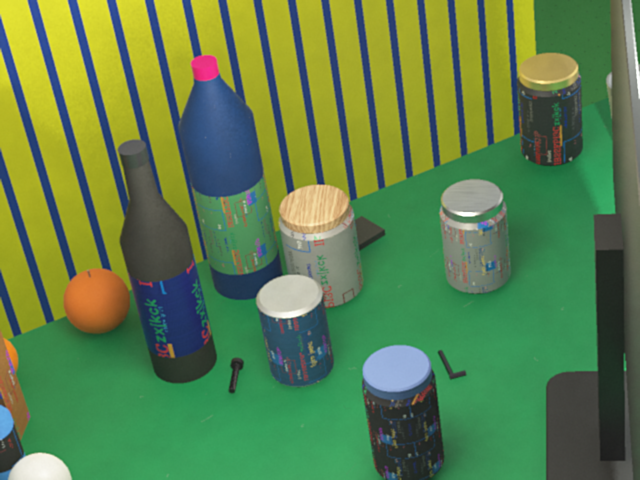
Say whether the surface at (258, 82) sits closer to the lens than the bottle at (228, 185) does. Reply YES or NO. NO.
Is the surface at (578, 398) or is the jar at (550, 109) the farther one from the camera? The jar at (550, 109).
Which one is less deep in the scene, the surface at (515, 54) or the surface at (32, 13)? The surface at (32, 13).
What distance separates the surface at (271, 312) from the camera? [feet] Roughly 5.1 feet.
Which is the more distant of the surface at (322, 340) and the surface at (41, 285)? The surface at (41, 285).
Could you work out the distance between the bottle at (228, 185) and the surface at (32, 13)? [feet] Roughly 1.5 feet.
